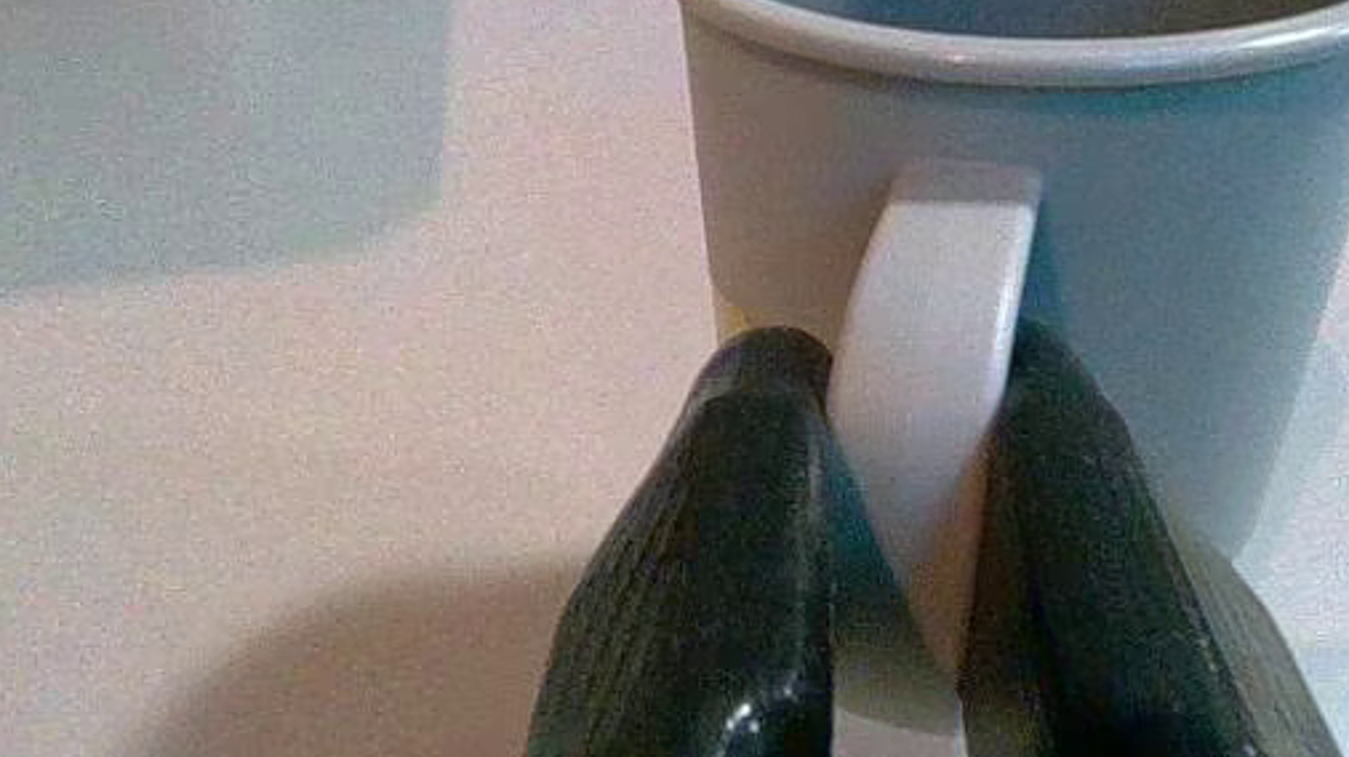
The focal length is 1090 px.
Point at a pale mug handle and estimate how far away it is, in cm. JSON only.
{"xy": [934, 302], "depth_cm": 8.0}
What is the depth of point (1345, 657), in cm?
16.1
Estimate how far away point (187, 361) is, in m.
0.23
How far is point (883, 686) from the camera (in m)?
0.09
